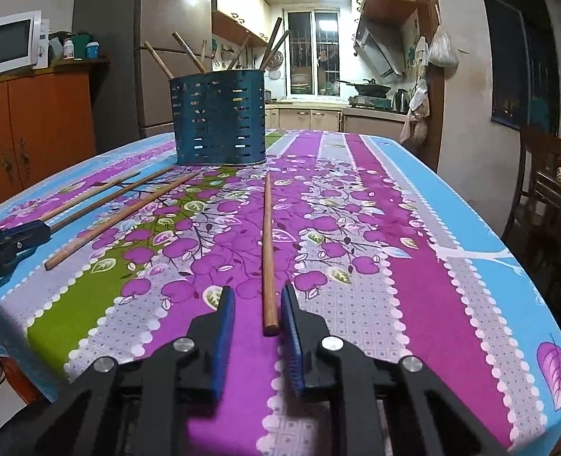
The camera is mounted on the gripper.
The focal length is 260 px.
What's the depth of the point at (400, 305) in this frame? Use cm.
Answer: around 12.8 centimeters
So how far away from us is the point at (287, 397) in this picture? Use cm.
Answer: around 8.4 centimeters
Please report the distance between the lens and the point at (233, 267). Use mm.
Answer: around 158 millimeters
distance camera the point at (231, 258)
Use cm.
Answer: around 16.6 centimeters
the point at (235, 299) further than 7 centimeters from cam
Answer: yes
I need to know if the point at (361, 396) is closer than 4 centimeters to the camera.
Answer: no
